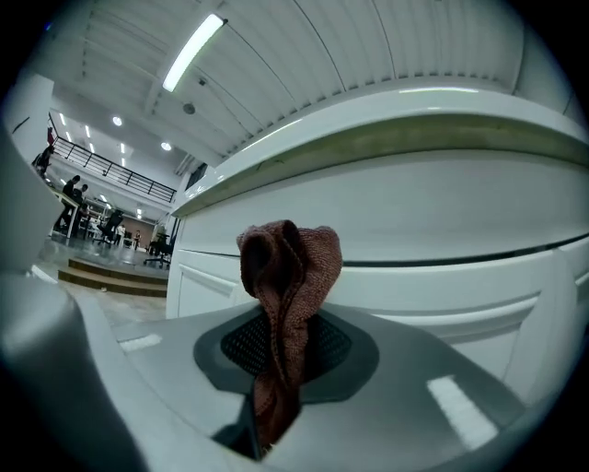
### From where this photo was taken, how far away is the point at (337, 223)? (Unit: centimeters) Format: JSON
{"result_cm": 12.3}

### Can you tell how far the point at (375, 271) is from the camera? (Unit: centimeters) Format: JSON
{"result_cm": 9.5}

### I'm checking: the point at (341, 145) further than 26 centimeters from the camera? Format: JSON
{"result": false}

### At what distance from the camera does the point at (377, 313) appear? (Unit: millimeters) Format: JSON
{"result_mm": 85}

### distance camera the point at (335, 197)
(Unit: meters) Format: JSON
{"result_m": 0.130}

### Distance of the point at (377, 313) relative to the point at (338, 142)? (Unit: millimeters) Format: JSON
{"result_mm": 144}

